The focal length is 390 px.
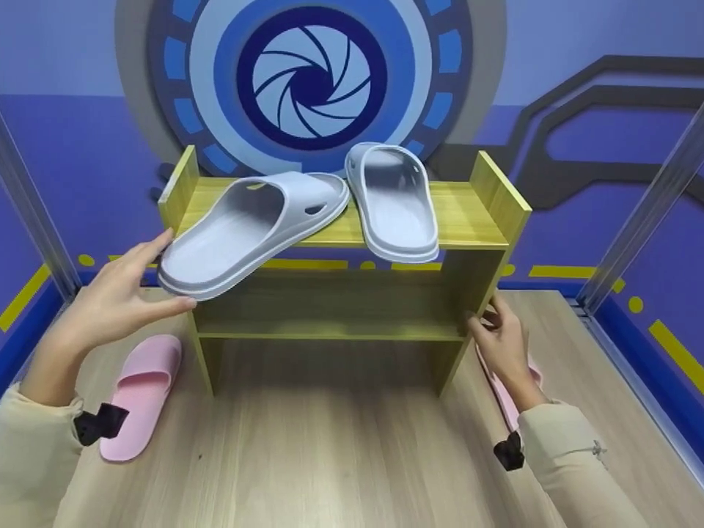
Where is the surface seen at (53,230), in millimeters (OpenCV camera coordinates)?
(-613, -69, 729)

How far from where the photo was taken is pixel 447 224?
51.0 centimetres

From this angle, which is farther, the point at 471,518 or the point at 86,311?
the point at 471,518

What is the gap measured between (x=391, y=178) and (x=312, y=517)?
19.38 inches

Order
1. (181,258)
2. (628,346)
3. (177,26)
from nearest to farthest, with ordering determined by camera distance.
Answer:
(181,258) < (177,26) < (628,346)

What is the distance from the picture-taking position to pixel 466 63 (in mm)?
629

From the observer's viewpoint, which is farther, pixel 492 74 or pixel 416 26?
pixel 492 74

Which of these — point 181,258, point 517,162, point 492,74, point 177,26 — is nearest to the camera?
point 181,258

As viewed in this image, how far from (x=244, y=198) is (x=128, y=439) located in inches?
16.74

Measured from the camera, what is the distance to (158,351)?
0.673 meters

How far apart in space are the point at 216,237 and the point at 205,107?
0.326 meters

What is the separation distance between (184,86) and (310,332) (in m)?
0.448

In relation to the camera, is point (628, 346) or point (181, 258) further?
point (628, 346)

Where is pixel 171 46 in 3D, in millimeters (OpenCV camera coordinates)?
(-277, -335, 561)

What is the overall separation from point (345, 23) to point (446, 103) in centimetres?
21.3

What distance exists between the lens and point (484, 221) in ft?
1.699

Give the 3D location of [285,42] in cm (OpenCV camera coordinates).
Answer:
(-10.2, -33.8, 57.7)

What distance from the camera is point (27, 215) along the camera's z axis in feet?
2.235

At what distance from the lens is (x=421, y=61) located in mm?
619

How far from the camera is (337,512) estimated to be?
0.557m

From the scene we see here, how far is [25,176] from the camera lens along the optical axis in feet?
2.175

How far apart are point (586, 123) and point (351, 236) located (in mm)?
519

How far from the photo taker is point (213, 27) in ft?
1.805
